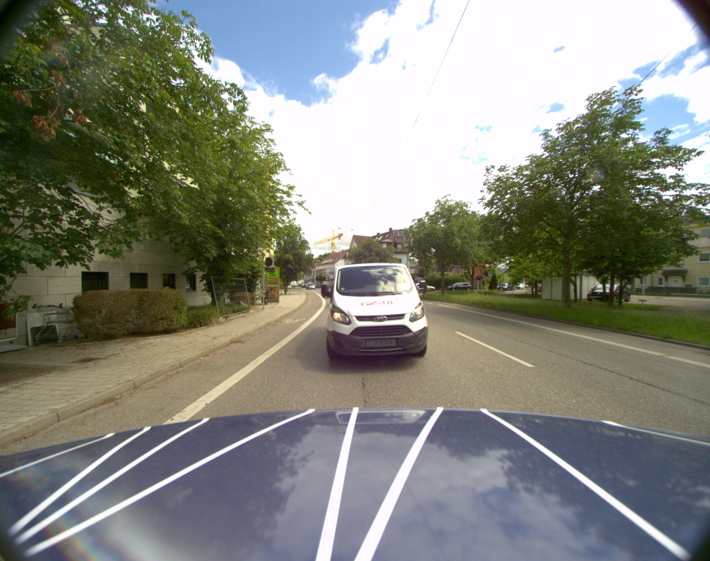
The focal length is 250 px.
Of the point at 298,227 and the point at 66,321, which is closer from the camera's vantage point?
the point at 66,321

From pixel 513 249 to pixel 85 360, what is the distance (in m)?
18.4

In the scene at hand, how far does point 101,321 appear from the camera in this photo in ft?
22.4

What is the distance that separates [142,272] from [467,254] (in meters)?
20.1

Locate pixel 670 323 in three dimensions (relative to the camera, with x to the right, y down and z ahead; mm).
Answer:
(10334, 1303, 8191)

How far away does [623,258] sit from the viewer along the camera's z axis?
32.1ft

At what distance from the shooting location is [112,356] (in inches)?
243

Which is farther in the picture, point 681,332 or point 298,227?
point 298,227

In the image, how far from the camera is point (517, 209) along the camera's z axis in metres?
9.85

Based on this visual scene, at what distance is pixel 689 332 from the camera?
22.5 feet

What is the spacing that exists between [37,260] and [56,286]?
4849 millimetres

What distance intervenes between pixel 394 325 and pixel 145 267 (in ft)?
35.2

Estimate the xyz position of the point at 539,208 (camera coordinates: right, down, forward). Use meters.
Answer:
(6.75, -2.76, 9.19)

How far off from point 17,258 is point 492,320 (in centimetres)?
1286

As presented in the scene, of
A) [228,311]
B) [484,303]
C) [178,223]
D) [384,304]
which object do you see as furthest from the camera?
[484,303]

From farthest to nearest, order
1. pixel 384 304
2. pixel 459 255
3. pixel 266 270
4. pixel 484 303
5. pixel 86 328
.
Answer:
pixel 459 255
pixel 266 270
pixel 484 303
pixel 86 328
pixel 384 304

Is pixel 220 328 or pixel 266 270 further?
pixel 266 270

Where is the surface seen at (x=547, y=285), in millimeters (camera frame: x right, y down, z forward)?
(16297, 194, 21230)

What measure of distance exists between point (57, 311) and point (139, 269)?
292 cm

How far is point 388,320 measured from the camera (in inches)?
170

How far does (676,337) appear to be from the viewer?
21.6 feet

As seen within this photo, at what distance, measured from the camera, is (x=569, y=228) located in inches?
404

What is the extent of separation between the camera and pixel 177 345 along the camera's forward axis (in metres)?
7.24
